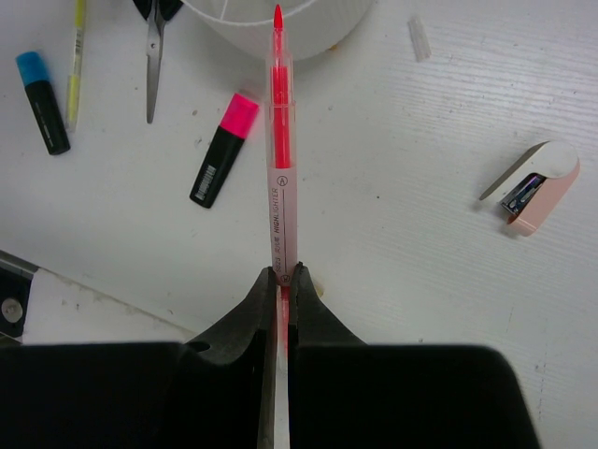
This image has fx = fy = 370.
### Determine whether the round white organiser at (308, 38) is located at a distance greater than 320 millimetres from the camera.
Nope

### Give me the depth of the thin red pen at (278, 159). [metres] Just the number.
0.118

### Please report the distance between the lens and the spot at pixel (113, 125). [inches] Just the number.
14.6

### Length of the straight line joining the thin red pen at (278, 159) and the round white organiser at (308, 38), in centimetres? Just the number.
17.4

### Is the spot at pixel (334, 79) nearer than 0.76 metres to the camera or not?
Yep

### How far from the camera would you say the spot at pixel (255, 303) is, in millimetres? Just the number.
101

